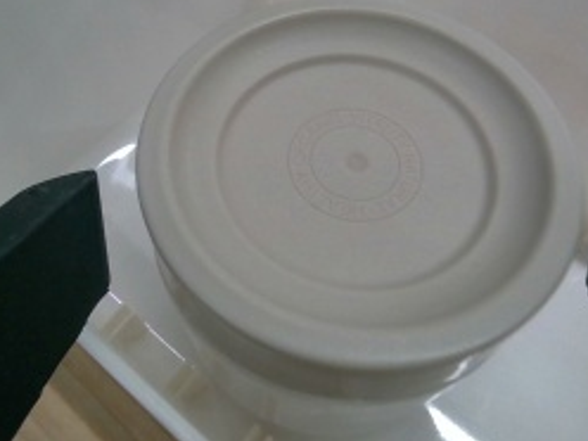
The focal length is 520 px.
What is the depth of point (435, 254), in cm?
8.8
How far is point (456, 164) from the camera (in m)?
0.10
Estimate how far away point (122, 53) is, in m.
0.18
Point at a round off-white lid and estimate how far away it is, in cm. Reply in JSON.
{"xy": [359, 176], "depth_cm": 9.7}
